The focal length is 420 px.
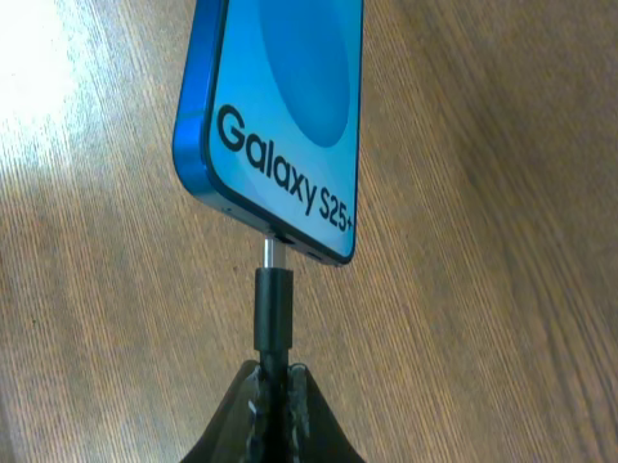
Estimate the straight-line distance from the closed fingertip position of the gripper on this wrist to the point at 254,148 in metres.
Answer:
0.053

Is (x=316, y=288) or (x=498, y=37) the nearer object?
(x=316, y=288)

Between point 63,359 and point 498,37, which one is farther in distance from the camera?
point 498,37

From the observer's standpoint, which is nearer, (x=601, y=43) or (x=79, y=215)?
(x=79, y=215)

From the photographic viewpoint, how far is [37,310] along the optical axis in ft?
0.758

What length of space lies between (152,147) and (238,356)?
0.135 metres

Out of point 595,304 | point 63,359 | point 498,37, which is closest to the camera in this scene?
point 63,359

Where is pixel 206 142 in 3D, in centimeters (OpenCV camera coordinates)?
(-1.8, -1.6, 7.3)

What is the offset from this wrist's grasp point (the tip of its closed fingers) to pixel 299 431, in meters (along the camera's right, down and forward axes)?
(0.005, -0.004, -0.032)

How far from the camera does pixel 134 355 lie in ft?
0.756

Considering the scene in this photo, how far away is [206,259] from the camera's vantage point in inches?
9.46

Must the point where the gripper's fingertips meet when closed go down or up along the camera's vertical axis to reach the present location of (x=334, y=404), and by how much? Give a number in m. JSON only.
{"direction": "down", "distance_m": 0.061}

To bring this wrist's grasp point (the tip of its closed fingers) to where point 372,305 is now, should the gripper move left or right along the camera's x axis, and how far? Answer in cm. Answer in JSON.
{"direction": "right", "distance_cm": 4.2}

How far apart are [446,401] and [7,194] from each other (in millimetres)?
284

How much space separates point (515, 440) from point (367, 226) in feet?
0.466

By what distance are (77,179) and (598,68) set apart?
0.329 meters

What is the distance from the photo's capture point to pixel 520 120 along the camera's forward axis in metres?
0.263

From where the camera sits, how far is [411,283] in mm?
245

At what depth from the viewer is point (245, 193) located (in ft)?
0.268

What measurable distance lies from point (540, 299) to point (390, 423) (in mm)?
111

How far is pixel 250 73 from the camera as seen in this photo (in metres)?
0.086

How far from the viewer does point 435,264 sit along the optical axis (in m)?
0.247

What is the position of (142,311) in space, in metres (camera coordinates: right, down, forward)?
(-0.096, 0.046, 0.234)

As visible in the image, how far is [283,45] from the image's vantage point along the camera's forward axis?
0.326 feet

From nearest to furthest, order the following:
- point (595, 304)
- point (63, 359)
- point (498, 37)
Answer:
point (63, 359) < point (595, 304) < point (498, 37)

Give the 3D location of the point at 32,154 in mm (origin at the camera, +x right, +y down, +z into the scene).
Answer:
(-169, -47, 244)
